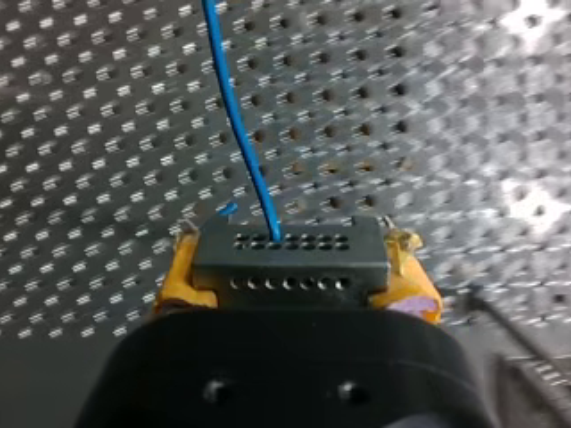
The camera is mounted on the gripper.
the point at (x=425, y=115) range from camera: 29.3 cm
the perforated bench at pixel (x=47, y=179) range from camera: 31.9 cm
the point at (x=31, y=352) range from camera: 33.8 cm
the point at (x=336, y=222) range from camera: 30.5 cm
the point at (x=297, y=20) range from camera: 29.3 cm
